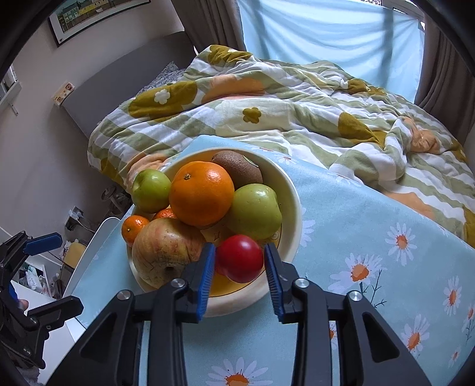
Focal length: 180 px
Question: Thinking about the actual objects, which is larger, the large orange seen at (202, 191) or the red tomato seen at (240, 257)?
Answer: large orange

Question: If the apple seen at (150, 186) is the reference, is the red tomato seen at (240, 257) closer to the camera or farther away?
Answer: closer

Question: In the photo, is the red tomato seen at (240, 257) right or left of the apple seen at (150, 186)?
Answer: right

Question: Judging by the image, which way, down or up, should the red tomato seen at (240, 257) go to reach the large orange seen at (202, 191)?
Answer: up

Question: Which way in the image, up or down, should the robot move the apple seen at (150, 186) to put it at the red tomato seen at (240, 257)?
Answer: down

